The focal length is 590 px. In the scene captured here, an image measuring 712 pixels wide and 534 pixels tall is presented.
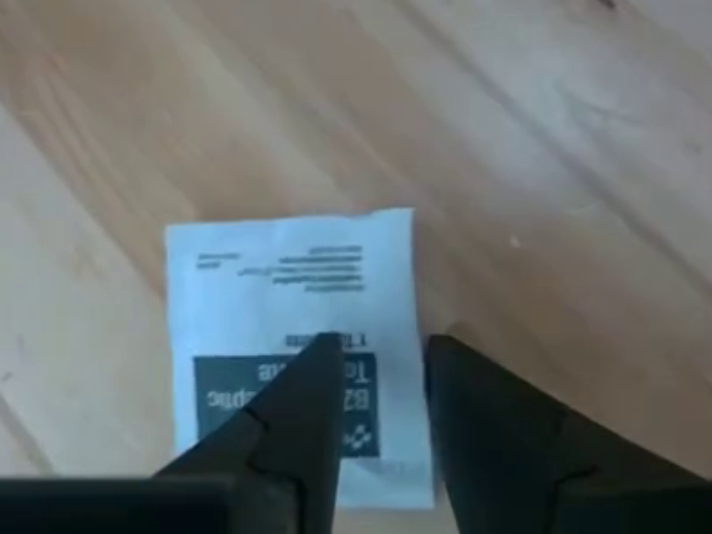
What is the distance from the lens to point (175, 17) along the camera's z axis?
11.9cm

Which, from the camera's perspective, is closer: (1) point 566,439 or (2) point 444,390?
(1) point 566,439

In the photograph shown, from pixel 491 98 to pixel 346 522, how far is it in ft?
0.27

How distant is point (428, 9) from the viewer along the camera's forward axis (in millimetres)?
110

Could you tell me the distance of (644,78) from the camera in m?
0.10

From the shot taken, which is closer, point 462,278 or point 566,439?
point 566,439

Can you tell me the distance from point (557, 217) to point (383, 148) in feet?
0.11

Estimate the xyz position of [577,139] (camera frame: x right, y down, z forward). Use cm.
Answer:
(4.0, -2.3, 10.6)

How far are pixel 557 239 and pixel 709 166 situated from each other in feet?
0.09

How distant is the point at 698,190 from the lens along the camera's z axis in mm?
102

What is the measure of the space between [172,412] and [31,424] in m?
0.03

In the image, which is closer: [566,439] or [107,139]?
[566,439]

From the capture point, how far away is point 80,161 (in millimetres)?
122

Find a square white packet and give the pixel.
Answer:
(292, 336)

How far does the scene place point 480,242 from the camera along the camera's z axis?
108 mm

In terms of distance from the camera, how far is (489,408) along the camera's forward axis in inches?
3.01

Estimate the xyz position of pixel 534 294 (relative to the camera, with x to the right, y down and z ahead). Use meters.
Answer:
(0.032, 0.005, 0.107)

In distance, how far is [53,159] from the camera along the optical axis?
123 millimetres
